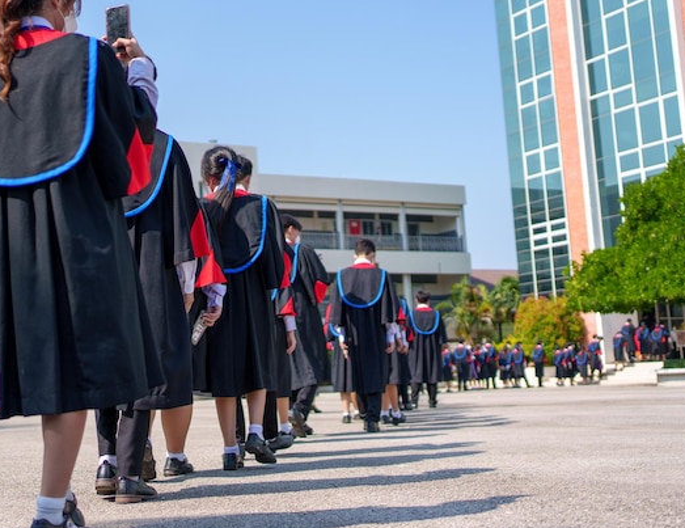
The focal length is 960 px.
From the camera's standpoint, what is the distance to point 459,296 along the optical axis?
5932 centimetres

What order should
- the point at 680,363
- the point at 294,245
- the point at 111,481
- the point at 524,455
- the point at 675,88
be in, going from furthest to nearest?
the point at 675,88
the point at 680,363
the point at 294,245
the point at 524,455
the point at 111,481

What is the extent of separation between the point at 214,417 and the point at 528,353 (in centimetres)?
2858

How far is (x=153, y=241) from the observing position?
492cm

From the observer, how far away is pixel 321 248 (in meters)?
58.3

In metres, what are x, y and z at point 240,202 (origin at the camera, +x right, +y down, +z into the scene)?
(-0.72, -0.43, 6.76)

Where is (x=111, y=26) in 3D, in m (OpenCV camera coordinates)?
(-1.04, -1.07, 4.30)

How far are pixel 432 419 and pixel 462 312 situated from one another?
4610 cm

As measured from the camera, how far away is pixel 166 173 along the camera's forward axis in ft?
16.5

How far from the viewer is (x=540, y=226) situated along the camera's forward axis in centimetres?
4865

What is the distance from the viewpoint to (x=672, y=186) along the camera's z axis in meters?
28.5

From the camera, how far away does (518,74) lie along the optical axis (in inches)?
1958

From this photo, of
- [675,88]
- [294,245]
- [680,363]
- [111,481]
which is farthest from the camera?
[675,88]

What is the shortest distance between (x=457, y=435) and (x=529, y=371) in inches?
1401

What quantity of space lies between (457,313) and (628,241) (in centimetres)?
2881

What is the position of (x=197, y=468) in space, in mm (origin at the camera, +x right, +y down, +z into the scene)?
(-963, 1354, 6369)

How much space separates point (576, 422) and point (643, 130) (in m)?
35.5

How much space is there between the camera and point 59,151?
11.3 feet

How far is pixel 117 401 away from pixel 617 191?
142 ft

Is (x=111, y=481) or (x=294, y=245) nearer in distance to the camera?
(x=111, y=481)

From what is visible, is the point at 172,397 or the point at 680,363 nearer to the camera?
the point at 172,397

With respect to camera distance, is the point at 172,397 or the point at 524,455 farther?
the point at 524,455

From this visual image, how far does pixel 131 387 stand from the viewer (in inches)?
134
